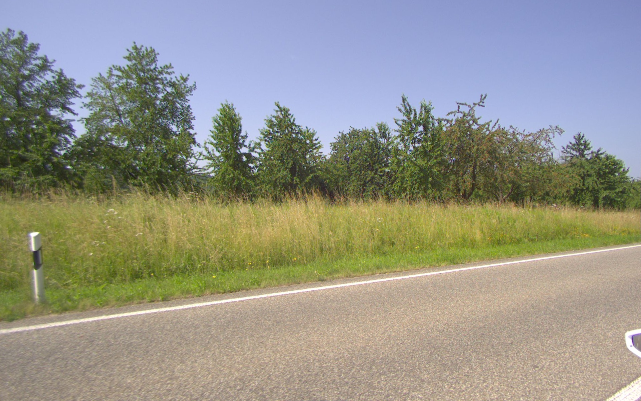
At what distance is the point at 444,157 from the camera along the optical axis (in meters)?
27.4

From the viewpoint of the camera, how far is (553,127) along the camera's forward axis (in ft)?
101

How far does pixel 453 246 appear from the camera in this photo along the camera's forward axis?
1012cm

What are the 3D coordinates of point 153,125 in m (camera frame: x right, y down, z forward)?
(-13.40, -5.87, 26.04)

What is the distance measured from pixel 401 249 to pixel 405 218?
199 centimetres

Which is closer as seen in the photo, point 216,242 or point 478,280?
point 478,280

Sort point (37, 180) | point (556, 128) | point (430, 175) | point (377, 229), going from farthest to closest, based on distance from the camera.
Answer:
point (556, 128) > point (430, 175) > point (37, 180) > point (377, 229)

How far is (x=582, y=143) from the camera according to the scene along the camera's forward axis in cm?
3651

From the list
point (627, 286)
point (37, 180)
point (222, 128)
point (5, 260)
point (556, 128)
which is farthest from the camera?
point (556, 128)

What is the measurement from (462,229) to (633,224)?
1644 cm

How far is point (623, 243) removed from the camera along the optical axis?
12.8m

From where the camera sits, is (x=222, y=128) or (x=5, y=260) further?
(x=222, y=128)

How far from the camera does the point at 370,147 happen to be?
3585 cm

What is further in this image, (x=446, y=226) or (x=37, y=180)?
(x=37, y=180)

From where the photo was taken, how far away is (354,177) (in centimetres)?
3569

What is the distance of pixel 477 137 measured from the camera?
26636mm

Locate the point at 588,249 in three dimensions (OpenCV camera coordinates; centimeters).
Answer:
(890, 149, 1101)

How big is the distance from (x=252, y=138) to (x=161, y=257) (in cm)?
2179

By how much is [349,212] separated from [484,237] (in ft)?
17.4

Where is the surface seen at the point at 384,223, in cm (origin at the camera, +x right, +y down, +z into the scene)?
(202, 64, 1083)

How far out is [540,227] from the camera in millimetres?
15028

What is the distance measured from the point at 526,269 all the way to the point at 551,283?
1.20 m

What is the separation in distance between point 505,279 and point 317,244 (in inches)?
180
